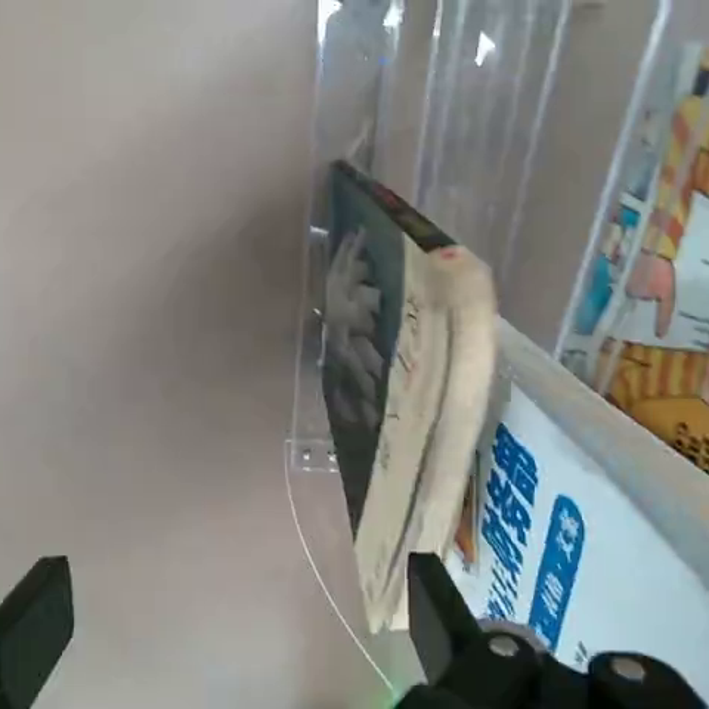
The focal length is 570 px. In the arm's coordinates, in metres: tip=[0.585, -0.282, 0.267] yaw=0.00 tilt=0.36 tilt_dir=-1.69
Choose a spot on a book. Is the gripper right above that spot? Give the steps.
Book: at (383, 386)
Spot straight below the gripper: (280, 263)
Error right in the image: about 0.051 m
Error up in the image: about -0.007 m
Image right, in the arm's axes = (cos(yaw), sin(yaw)) = (cos(0.00), sin(0.00)) = (1.000, 0.000)
Image up, in the arm's axes = (-sin(yaw), cos(yaw)) = (0.000, 1.000)
Move = error right * image right + error up * image up = 0.051 * (1.000, 0.000) + (-0.007) * (0.000, 1.000) = (0.051, -0.007) m
New position = tip + move = (0.585, -0.282) + (0.051, -0.007) = (0.636, -0.289) m
Length of the move = sqrt(0.051^2 + (-0.007)^2) = 0.051 m
Lined up (within 0.02 m)? 0.051 >= 0.02, so no
